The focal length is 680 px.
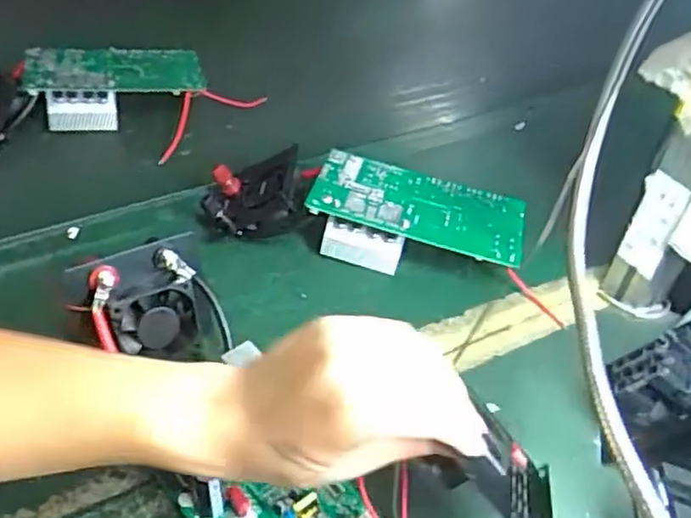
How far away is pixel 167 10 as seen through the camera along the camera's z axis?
1294 mm

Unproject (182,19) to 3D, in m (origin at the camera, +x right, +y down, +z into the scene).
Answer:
(-0.309, -0.454, 1.285)

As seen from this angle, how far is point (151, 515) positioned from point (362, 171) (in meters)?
0.34

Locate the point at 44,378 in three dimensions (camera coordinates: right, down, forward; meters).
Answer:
(-0.150, 0.060, 0.338)

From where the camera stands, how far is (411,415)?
0.33 meters

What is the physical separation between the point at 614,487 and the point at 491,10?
35.85 inches

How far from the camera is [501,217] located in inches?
23.82

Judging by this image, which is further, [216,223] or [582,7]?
[582,7]

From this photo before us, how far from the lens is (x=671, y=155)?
49.8 centimetres

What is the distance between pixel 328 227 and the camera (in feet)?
1.96

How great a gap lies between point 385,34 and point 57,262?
0.80 metres

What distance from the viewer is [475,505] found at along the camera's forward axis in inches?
17.41

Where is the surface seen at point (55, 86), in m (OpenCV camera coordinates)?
(-0.311, -0.185, 0.726)

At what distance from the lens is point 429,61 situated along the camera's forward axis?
1.17 meters

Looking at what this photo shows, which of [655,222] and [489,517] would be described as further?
[655,222]

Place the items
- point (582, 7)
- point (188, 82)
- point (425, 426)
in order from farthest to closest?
point (582, 7) → point (188, 82) → point (425, 426)

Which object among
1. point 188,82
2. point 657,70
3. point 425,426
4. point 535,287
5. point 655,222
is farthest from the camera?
point 188,82

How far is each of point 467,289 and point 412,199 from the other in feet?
0.31

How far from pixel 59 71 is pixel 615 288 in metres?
0.61

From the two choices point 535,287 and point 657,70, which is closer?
point 657,70

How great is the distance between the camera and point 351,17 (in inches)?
48.01

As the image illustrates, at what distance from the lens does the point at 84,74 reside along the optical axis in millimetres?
738

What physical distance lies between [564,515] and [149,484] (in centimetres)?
27.7
